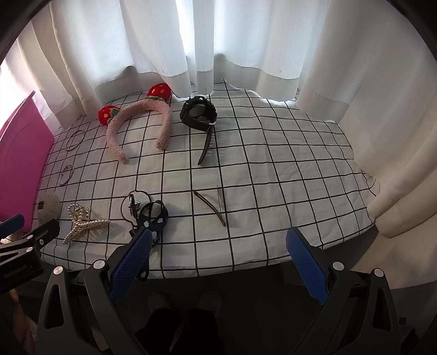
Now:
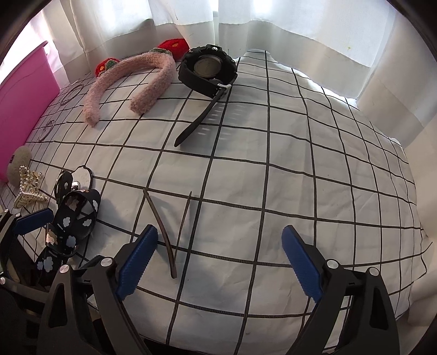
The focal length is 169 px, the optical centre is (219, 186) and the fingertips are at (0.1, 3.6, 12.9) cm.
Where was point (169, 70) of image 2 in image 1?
[170, 115]
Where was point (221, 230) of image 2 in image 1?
[237, 198]
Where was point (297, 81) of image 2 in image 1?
[251, 102]
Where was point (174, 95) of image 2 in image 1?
[180, 132]
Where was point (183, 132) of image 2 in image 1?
[201, 156]
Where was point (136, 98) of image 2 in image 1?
[160, 140]
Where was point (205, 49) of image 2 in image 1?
[195, 101]
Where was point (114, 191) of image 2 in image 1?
[170, 198]
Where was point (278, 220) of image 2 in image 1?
[261, 187]
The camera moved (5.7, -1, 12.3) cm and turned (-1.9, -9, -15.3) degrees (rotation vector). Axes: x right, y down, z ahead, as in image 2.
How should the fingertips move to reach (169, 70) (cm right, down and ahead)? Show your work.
In image 1: (170, 115)
Lens distortion: too large to triangulate
Depth by eye ≈ 17.0 cm
Right of the camera ≈ -6.4 cm
Down from the camera ≈ -14.7 cm
From the fingertips = (right, down, depth) − fingertips = (-6.4, -14.7, 17.0) − (0.1, 3.6, 12.9) = (-6.5, -18.3, 4.1) cm
Between the fingers? no
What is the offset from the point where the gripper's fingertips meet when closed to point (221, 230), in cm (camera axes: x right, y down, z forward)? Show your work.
In image 1: (237, 198)
Lens distortion: small
With the camera's turn undone = (237, 198) rotated by (1.9, 9, 15.3) degrees = (261, 201)
Parallax in x = 261 − 221 = 40 px
Pixels from centre = 261 − 219 = 42 px
Depth = (focal length × move right − pixels from centre × move ahead) ÷ parallax = (169 × 5.7 − 42 × 12.3) ÷ 40 = (963.3 − 516.6) ÷ 40 = 446.7 ÷ 40 = 11.2 cm
Right of the camera = (x − centre x) × depth ÷ focal length = (221 − 219) × 11.2 ÷ 169 = 0.1 cm
Down from the camera = (y − centre y) × depth ÷ focal length = (230 − 186) × 11.2 ÷ 169 = 2.9 cm
From the fingertips = (right, down, depth) − fingertips = (0.1, 2.9, 11.2) − (0.1, 3.6, 12.9) = (0.0, -0.7, -1.7) cm
Between the fingers? maybe
